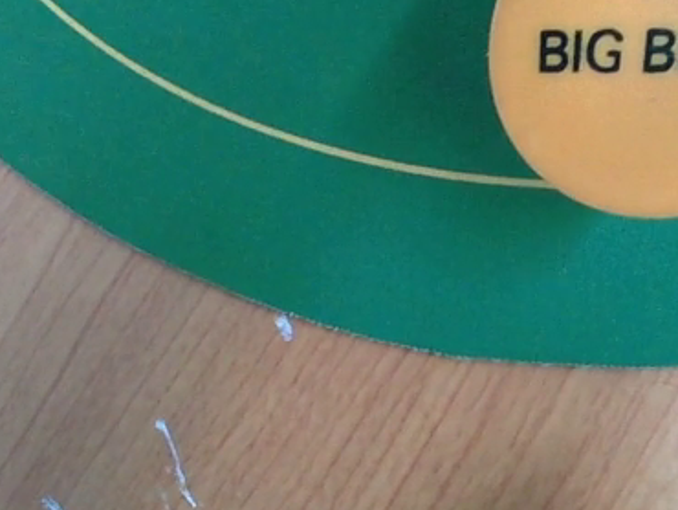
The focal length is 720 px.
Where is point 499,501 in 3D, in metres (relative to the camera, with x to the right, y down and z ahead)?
(0.031, 0.048, 0.136)

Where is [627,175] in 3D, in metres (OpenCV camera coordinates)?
(0.042, -0.012, 0.102)

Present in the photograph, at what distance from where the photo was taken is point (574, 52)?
97 millimetres

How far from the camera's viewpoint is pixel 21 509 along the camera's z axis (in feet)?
0.536

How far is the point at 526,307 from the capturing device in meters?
0.139

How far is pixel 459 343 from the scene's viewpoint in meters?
0.142

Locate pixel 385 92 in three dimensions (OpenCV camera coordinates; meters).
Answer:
(0.010, -0.034, 0.156)

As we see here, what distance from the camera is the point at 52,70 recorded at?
0.180m

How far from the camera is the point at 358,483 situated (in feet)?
0.472

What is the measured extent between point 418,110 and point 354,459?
0.074 metres

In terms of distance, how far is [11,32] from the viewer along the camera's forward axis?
0.185 m

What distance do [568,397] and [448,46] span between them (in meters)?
0.077

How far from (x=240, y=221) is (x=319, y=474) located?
57 millimetres

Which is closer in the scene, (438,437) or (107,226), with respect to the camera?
(438,437)

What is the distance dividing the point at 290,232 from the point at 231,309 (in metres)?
0.021

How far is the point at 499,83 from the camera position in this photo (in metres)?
0.103

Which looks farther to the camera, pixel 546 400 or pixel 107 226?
pixel 107 226

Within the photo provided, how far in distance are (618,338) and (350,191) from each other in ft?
0.204

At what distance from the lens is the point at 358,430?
0.146 meters

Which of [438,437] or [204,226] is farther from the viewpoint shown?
[204,226]

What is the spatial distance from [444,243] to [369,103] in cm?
3.5
